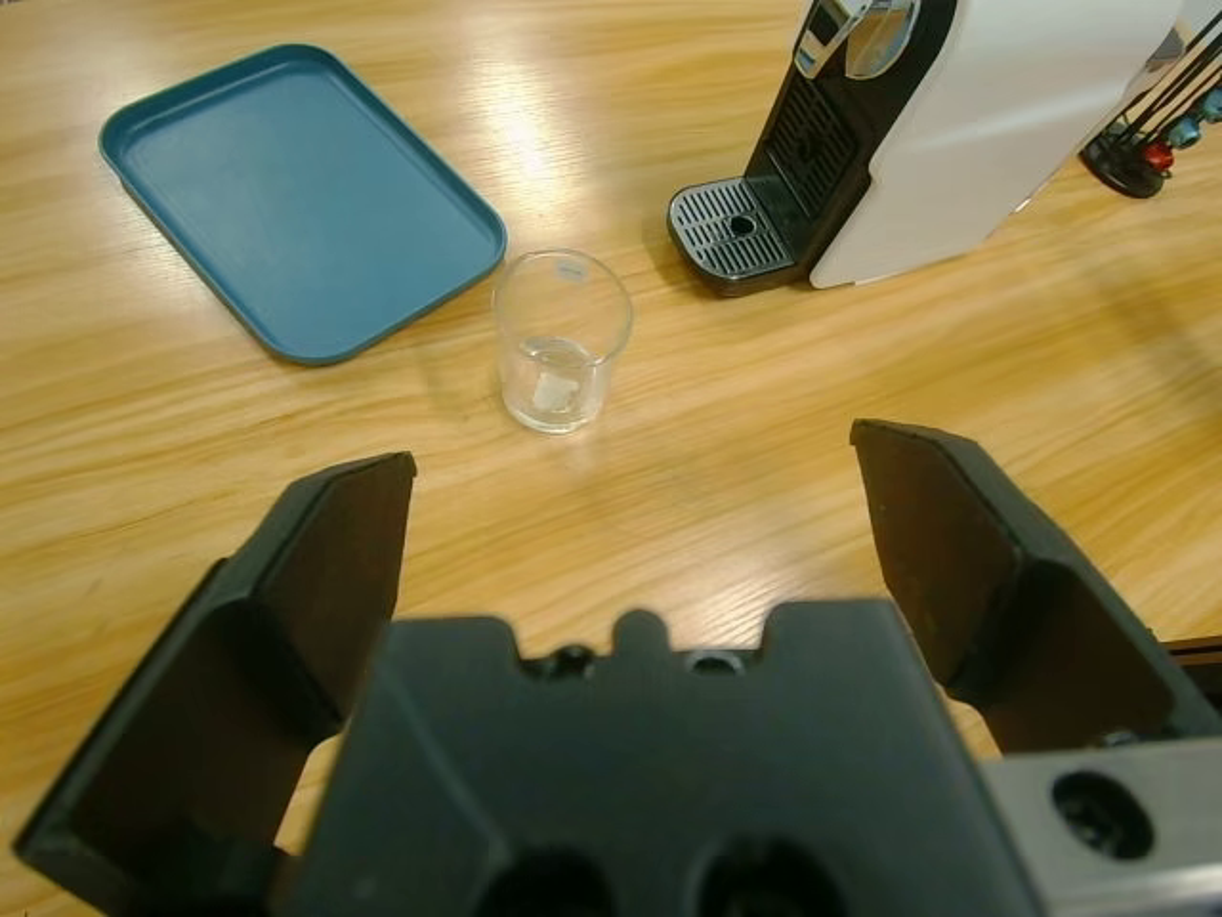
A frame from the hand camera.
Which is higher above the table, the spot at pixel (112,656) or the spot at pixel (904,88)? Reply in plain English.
The one that's higher is the spot at pixel (904,88).

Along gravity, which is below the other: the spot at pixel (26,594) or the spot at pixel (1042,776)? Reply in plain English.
Of the spot at pixel (26,594) and the spot at pixel (1042,776), the spot at pixel (26,594) is lower.

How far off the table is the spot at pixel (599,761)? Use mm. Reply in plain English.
Measured up from the table, the spot at pixel (599,761) is at 272 millimetres.

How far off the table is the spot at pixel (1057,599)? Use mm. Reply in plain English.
Relative to the table, the height of the spot at pixel (1057,599) is 263 millimetres.

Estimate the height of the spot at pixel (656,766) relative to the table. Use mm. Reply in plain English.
Relative to the table, the height of the spot at pixel (656,766) is 274 millimetres.

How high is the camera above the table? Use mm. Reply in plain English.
The camera is 322 millimetres above the table.

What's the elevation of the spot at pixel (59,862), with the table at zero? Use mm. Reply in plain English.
Relative to the table, the height of the spot at pixel (59,862) is 256 millimetres.

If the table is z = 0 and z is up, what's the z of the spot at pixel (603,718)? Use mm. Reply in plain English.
The spot at pixel (603,718) is 270 millimetres above the table.

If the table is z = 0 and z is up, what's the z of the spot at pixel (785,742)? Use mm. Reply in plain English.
The spot at pixel (785,742) is 275 millimetres above the table.

